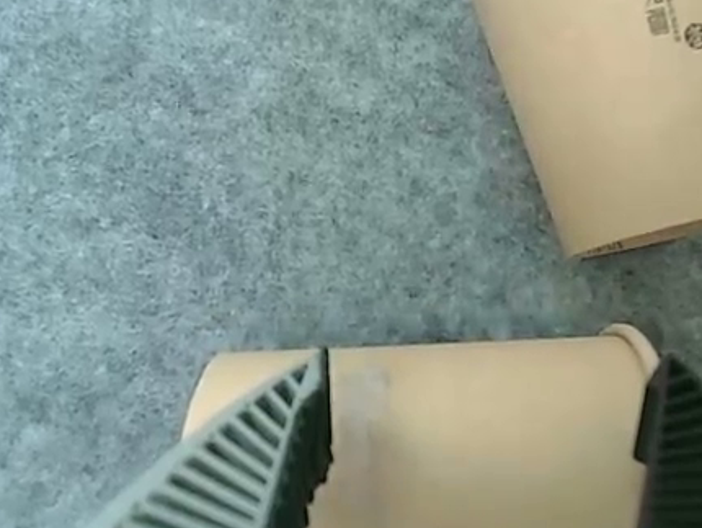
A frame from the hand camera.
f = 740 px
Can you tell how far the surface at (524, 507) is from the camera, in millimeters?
129 mm.
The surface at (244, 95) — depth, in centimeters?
20.3 cm.
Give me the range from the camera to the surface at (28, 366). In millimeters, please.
190 mm.
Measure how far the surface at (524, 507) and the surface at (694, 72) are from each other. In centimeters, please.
9.1 cm.
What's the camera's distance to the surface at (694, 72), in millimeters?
144 mm.
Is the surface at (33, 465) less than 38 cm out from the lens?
Yes.
